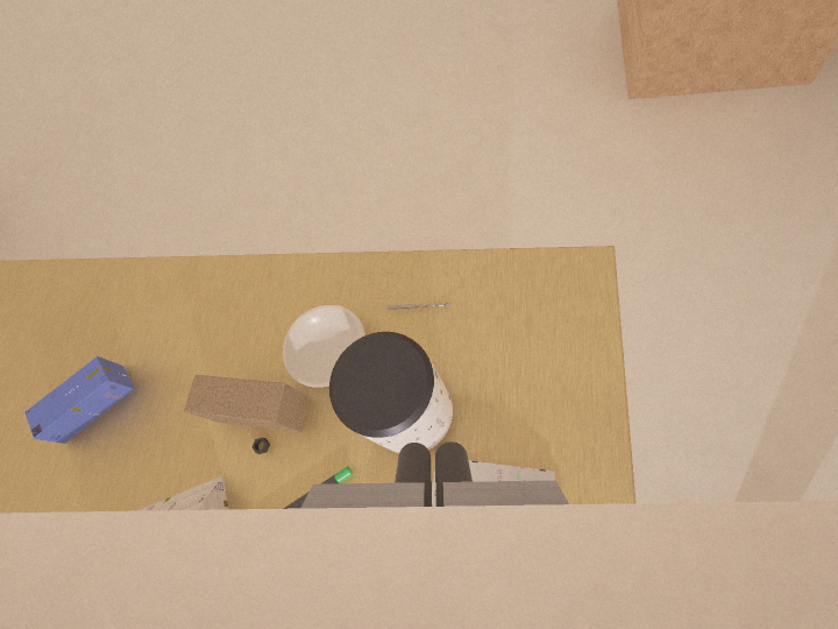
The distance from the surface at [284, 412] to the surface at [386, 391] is 12.6 cm.
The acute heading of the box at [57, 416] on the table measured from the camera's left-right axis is 39 deg.
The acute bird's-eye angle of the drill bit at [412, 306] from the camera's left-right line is 1 deg.
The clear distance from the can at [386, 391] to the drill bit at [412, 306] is 6.4 cm.
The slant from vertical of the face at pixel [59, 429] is 0 deg.
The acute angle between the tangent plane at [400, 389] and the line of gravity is 90 deg.
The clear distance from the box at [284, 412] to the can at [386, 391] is 6.2 cm.
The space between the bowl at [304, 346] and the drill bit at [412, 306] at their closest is 3.3 cm.
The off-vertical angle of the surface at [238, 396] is 90 deg.
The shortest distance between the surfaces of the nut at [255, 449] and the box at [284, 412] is 0.9 cm.
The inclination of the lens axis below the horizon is 65 deg.
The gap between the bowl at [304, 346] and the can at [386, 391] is 2.4 cm.
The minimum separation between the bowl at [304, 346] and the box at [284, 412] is 0.7 cm.
